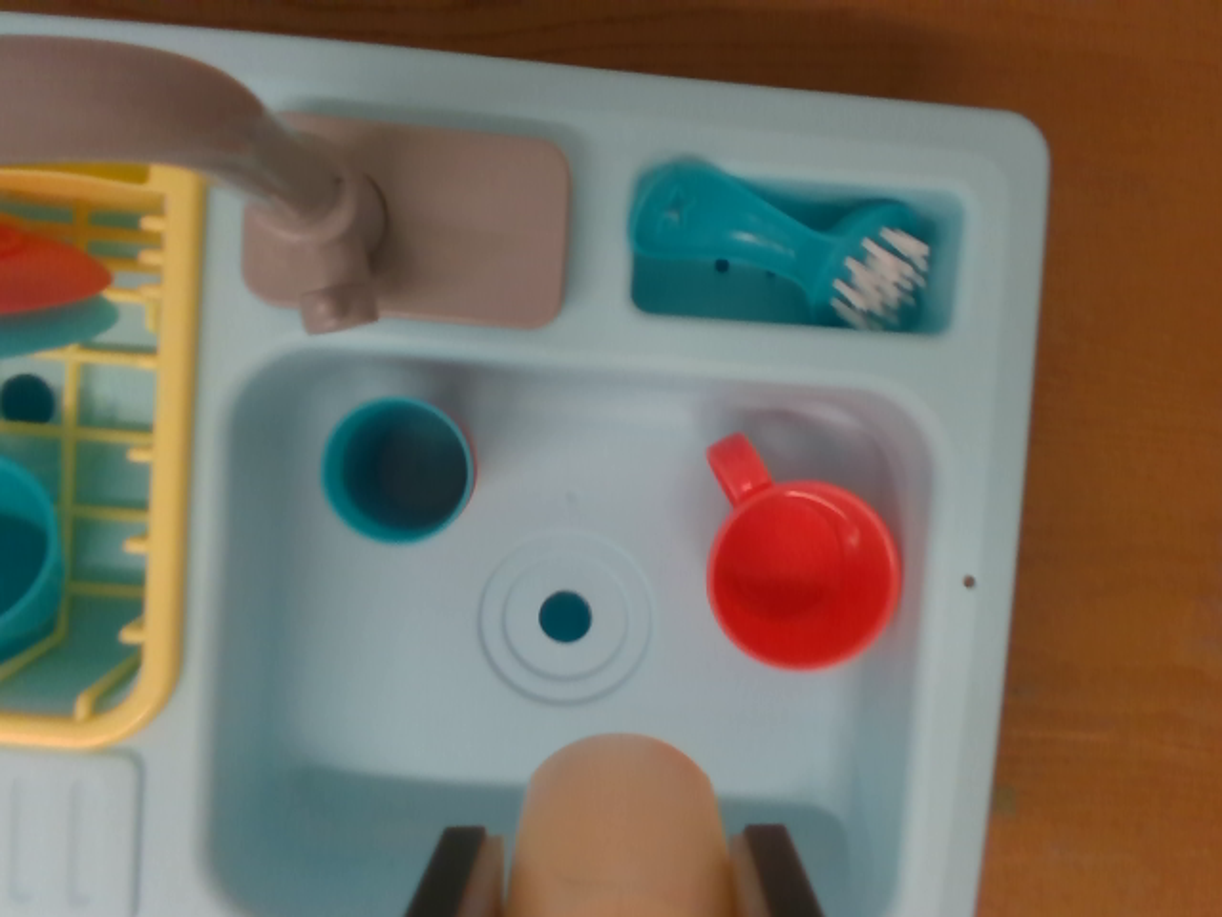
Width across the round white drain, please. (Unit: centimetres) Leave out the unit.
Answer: 5.7
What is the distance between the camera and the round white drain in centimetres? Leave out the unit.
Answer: 39.8
